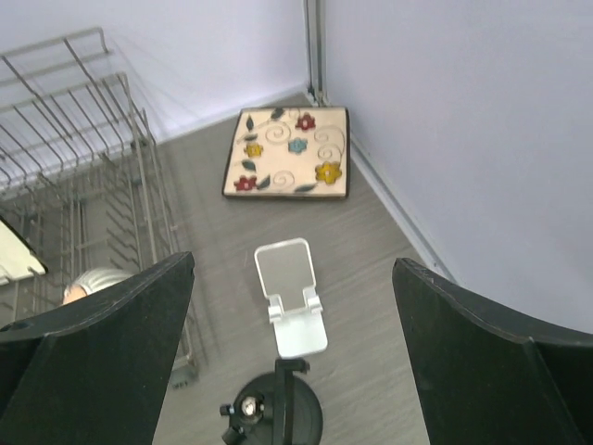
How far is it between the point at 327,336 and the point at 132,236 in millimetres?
351

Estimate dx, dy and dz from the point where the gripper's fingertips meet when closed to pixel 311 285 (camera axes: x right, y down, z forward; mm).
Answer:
(20, 59, 296)

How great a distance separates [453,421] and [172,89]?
70.9cm

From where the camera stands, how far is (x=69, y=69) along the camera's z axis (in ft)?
1.884

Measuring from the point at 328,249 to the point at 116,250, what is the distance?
329 millimetres

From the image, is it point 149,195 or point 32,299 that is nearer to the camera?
point 32,299

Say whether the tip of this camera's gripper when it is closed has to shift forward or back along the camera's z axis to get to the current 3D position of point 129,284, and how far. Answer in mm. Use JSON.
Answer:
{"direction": "back", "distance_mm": 43}

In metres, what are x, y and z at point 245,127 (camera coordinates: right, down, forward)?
(-0.100, -0.179, 0.686)

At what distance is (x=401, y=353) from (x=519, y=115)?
308 millimetres

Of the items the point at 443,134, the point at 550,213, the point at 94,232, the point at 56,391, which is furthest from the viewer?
the point at 94,232

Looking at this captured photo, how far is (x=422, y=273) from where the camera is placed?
118mm

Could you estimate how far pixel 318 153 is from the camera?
63.8 cm

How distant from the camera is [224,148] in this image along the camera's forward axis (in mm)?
681

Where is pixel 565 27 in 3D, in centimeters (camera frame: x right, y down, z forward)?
(20.7, -15.1, 27.9)

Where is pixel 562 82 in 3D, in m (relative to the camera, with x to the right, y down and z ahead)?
(0.219, -0.115, 0.297)

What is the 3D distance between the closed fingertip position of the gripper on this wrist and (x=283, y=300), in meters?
0.309

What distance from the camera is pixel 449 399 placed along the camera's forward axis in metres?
0.093

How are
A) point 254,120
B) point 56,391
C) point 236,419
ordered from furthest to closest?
point 254,120
point 236,419
point 56,391

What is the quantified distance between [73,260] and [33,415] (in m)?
0.592

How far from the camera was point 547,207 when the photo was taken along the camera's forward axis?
359mm

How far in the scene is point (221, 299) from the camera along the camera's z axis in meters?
0.523

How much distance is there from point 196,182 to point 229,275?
196 mm

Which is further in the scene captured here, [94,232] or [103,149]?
[103,149]

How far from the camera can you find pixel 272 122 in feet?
2.255

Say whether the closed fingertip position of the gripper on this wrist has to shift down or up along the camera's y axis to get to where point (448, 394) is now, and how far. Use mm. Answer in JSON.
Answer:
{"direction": "down", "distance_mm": 27}

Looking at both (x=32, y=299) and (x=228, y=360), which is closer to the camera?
(x=228, y=360)

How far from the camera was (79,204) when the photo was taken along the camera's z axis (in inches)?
24.86
